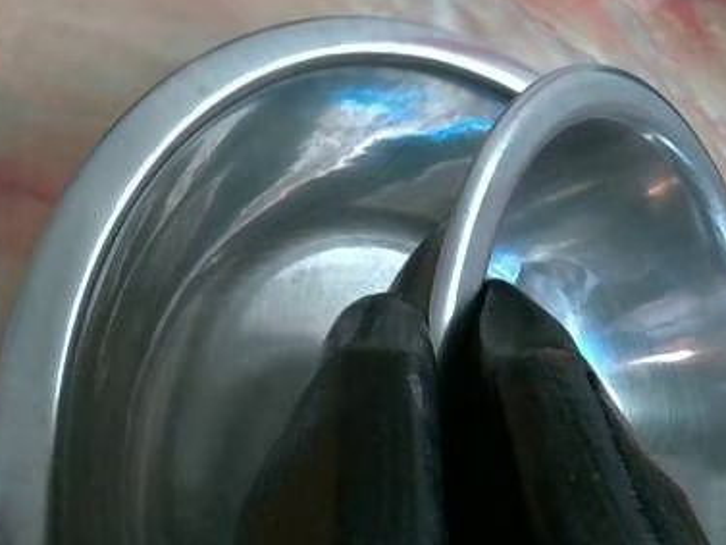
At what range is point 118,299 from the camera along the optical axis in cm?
12.3

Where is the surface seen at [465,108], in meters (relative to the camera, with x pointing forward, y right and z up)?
(0.162, 0.021, 0.034)

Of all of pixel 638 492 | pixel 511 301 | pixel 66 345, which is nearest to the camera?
pixel 638 492

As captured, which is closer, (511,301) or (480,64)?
(511,301)

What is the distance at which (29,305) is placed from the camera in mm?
114

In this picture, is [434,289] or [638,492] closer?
[638,492]

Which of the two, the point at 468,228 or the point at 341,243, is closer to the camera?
the point at 468,228

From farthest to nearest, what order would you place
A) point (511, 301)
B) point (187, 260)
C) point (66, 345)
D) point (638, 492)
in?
point (187, 260)
point (66, 345)
point (511, 301)
point (638, 492)

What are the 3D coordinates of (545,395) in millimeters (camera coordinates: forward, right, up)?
(70, 17, -11)

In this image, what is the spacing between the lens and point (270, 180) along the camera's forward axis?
0.16m

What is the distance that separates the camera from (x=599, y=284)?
0.16 metres

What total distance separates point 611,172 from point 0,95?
0.12 metres

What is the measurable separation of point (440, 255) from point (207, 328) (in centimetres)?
6.6

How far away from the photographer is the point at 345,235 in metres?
0.18

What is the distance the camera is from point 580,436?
0.217 feet

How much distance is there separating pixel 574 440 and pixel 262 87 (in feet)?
0.34

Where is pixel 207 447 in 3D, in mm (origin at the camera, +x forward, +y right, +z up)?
(138, -27, -31)

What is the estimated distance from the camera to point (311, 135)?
0.523ft

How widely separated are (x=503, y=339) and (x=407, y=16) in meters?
0.18

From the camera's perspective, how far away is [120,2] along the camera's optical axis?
0.578ft

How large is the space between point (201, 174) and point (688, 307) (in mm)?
103

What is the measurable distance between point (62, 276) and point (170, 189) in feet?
0.09

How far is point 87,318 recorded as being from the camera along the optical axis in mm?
115
